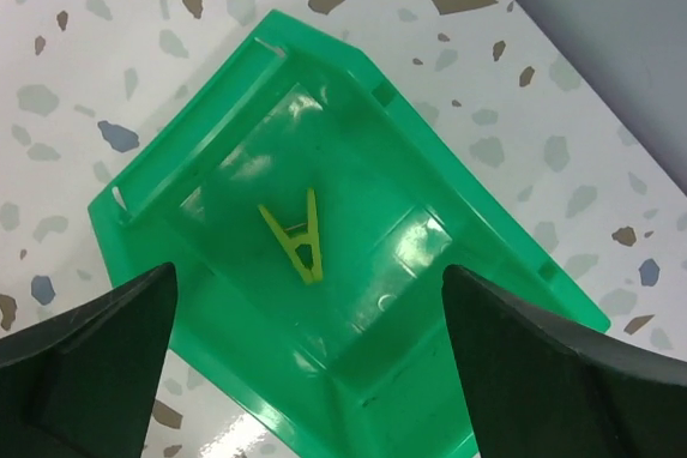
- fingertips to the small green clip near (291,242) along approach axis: 60 mm
